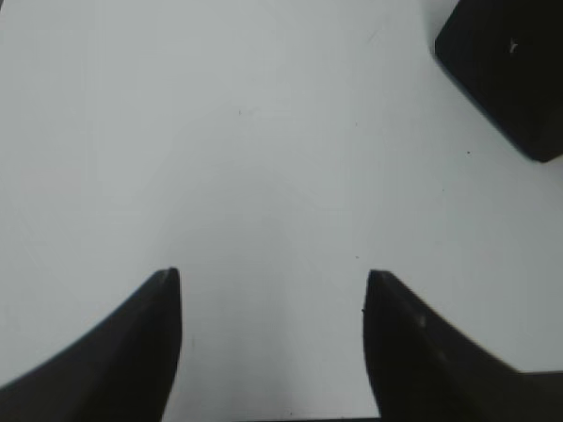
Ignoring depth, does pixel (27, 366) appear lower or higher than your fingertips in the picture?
lower

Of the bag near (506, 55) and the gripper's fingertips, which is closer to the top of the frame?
the bag near (506, 55)

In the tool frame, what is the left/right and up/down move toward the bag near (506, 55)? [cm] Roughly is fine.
18 centimetres to the right / 4 centimetres up

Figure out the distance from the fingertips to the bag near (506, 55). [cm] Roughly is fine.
33 centimetres

